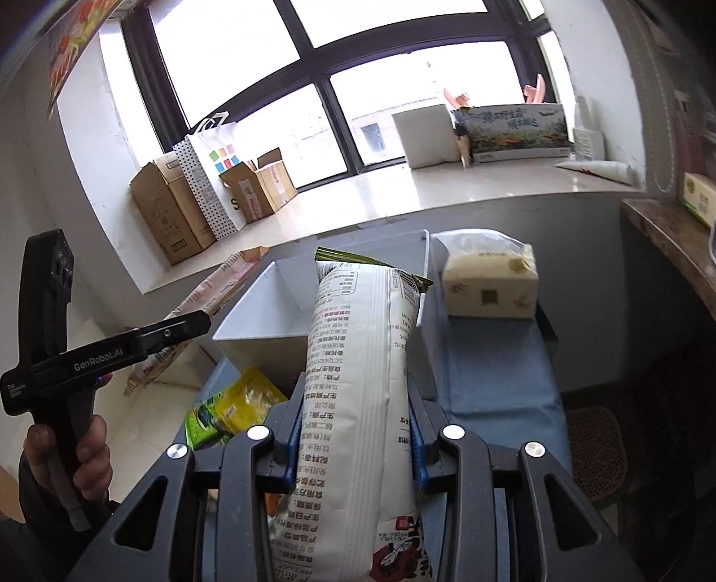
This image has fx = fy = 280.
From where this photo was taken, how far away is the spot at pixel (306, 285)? Its depth is about 51.3 centimeters.
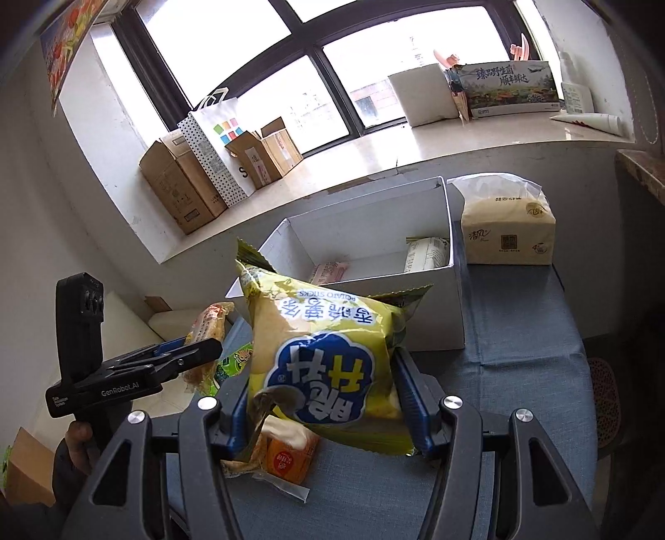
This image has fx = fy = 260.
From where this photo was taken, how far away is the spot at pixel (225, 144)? Its depth is about 76.6 centimeters.
